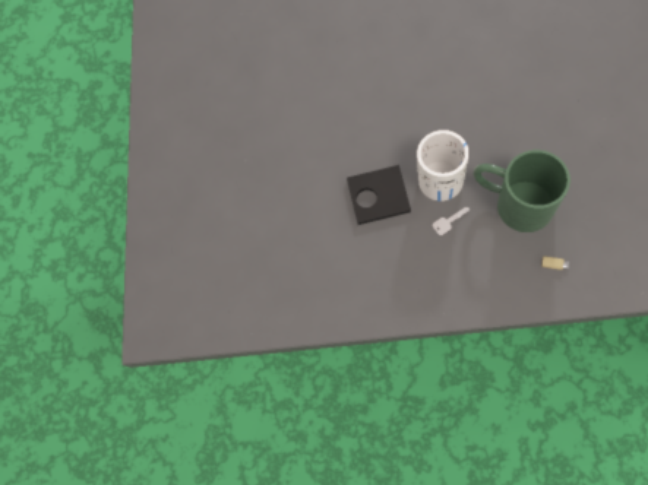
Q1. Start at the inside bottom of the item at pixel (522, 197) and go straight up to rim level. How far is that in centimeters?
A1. 8.2

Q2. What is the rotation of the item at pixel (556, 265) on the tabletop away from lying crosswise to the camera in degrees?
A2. 12

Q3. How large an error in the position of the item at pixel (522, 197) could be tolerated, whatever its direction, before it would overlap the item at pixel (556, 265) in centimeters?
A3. 3.6

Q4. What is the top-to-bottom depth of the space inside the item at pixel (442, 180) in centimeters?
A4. 7.5

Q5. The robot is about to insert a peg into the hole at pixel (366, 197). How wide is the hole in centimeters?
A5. 2.9

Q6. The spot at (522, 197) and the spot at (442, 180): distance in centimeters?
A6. 12.6

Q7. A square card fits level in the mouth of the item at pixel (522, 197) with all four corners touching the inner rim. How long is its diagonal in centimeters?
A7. 6.9

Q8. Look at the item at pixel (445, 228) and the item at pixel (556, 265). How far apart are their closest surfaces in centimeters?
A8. 11.4

